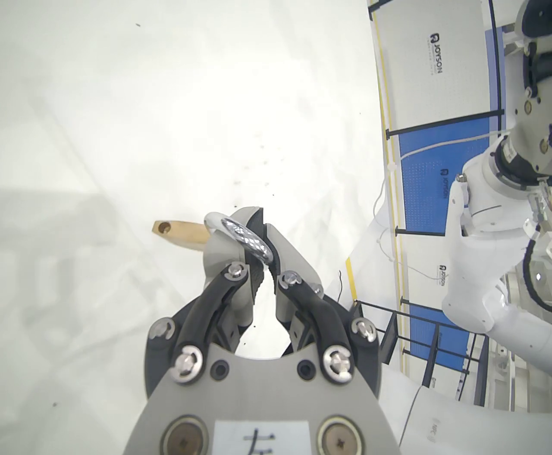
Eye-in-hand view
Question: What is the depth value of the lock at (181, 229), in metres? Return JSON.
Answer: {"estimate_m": 0.175}

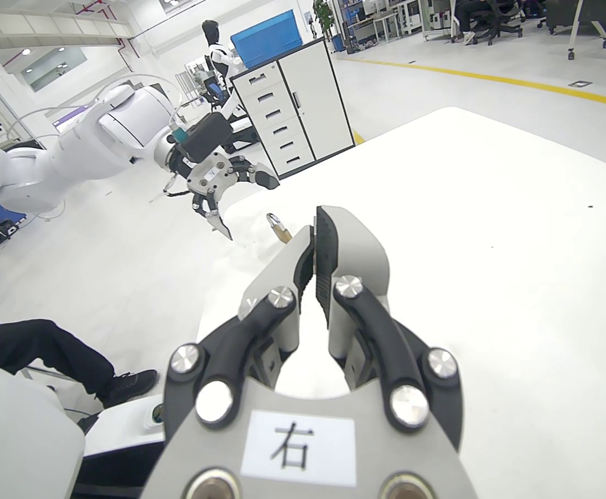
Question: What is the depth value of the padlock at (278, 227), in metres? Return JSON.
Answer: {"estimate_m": 0.447}

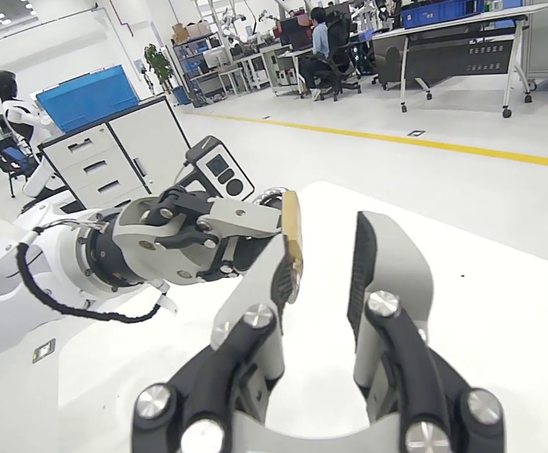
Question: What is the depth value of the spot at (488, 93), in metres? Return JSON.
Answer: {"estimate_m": 2.780}

